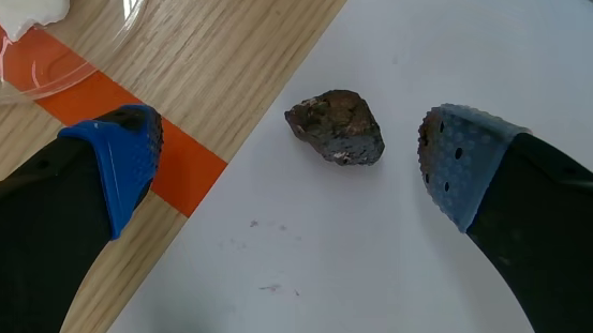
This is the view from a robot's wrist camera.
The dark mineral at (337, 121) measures 1.9 cm across.
